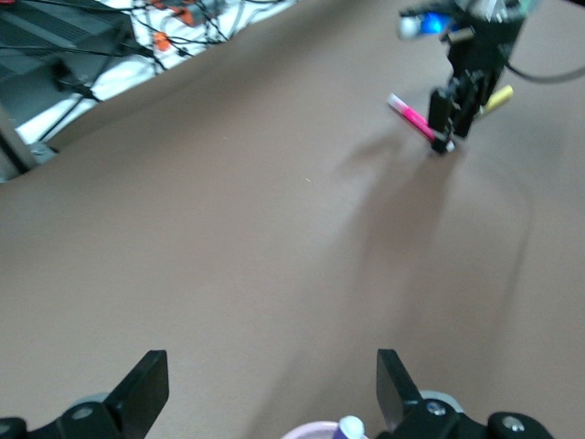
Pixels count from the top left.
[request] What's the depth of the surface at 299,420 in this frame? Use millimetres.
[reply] 305 millimetres
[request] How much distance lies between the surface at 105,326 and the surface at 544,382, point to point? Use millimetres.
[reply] 428 millimetres
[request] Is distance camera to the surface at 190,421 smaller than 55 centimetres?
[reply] yes
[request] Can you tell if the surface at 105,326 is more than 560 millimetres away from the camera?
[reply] no
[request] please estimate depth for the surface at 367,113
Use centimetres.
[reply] 55.0 centimetres
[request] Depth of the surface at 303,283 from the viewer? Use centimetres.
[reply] 37.7 centimetres
